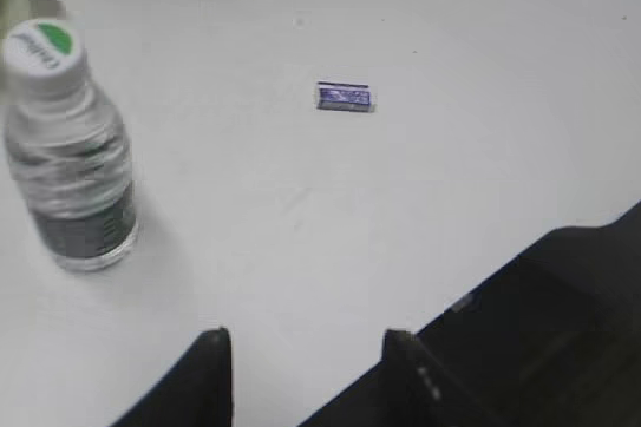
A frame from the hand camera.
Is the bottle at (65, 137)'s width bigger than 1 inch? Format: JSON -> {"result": true}
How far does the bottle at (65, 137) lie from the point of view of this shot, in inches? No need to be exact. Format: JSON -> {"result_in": 10}
